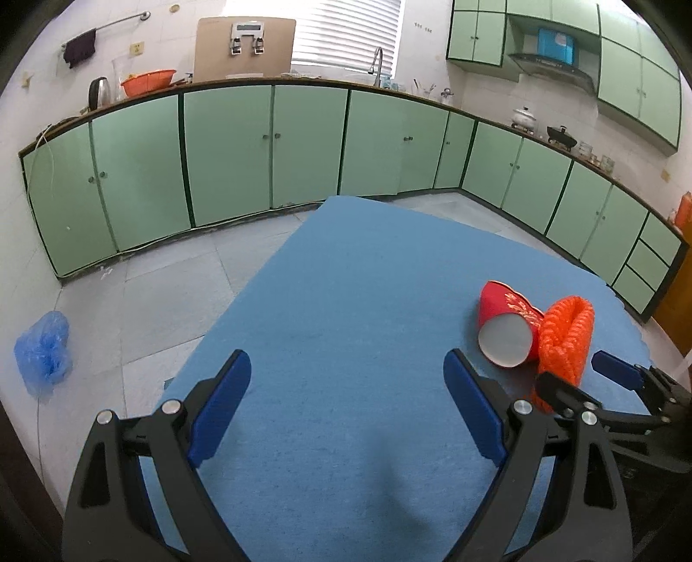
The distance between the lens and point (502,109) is 199cm.
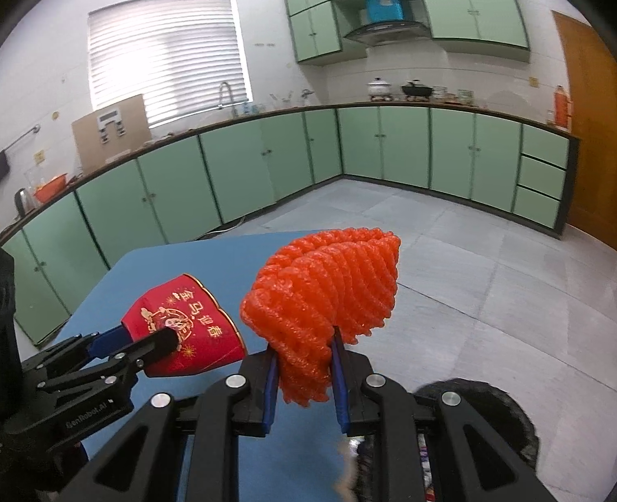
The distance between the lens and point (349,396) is 7cm.
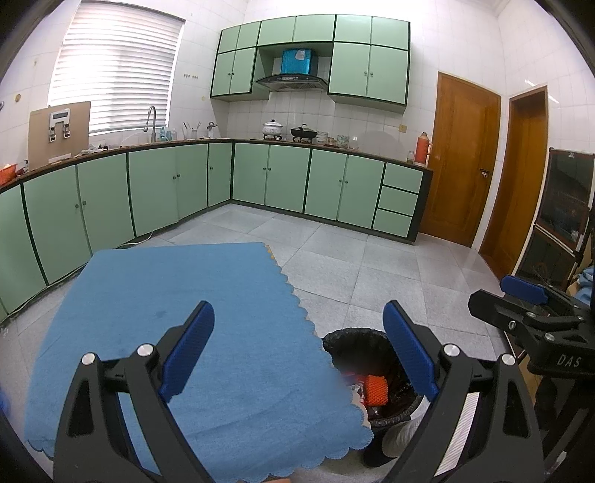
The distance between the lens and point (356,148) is 243cm.
